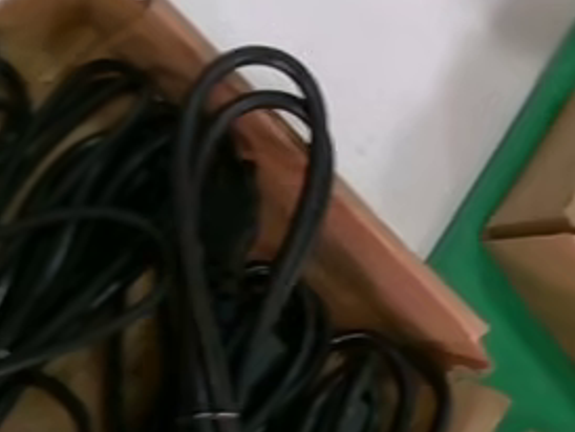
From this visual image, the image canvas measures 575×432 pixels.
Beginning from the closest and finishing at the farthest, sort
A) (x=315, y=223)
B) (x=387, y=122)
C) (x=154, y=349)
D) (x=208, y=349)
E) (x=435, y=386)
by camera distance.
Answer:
(x=208, y=349)
(x=315, y=223)
(x=154, y=349)
(x=435, y=386)
(x=387, y=122)

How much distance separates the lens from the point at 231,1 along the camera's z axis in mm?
341

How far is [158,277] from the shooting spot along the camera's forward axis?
0.882 feet

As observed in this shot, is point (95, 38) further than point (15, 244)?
Yes

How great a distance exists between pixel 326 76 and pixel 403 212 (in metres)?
0.070

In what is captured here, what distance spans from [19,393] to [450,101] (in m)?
0.244

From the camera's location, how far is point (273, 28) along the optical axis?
35.1 centimetres

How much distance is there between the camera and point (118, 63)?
0.959 ft

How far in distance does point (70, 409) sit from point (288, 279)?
0.086m

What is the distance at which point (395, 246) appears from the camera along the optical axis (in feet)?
0.966

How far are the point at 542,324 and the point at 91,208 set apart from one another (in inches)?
9.01

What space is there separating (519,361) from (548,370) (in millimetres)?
20

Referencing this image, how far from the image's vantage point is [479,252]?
1.227 feet

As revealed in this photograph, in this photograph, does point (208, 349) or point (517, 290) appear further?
point (517, 290)

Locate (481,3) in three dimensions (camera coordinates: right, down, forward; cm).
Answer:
(10.0, -11.0, 42.2)

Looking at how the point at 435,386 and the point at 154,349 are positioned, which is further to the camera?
the point at 435,386

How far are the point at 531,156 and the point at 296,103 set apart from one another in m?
0.169

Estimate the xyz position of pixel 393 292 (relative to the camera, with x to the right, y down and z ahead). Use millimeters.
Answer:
(40, 29, 313)

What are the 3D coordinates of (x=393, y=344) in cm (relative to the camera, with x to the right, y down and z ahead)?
(4.2, 5.1, 32.9)

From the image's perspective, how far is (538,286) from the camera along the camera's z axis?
37.0 cm

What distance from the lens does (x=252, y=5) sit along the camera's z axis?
13.63 inches

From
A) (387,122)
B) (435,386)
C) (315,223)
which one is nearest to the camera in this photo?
(315,223)

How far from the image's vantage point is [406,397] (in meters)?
0.322
